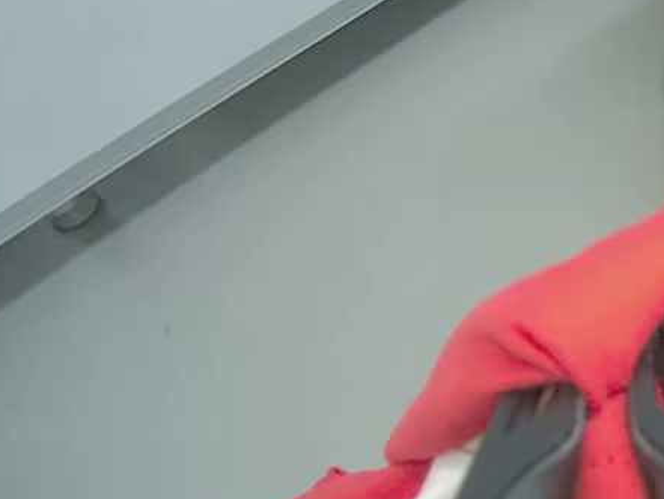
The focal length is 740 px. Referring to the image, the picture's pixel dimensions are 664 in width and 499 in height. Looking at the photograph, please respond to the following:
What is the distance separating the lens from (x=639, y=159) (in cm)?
51.0

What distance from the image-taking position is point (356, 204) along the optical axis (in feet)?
1.864

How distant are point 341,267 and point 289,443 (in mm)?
128

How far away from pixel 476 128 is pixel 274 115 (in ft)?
0.552

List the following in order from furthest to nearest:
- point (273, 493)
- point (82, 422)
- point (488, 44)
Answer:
1. point (488, 44)
2. point (82, 422)
3. point (273, 493)

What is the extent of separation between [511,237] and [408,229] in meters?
0.075

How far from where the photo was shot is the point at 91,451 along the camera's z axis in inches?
20.50

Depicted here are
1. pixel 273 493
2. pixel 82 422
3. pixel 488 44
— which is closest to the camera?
pixel 273 493

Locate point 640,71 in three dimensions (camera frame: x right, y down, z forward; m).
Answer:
(0.244, -0.149, 0.557)

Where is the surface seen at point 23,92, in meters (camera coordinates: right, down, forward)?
(-0.172, -0.091, 0.508)

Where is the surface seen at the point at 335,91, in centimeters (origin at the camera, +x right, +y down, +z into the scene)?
(0.6, -13.2, 64.3)

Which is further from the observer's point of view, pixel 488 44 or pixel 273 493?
pixel 488 44

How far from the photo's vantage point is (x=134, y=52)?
0.528m

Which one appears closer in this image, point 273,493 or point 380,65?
point 273,493

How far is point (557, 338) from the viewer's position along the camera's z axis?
0.289 ft

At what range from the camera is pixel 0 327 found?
601 millimetres

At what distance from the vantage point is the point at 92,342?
56.8 cm

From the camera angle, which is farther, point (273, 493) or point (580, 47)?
point (580, 47)

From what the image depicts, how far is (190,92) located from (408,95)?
0.535 ft

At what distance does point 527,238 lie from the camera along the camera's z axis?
1.651ft

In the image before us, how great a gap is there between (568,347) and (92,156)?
0.506 meters

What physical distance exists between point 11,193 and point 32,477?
0.582ft

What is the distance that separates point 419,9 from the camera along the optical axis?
673 millimetres
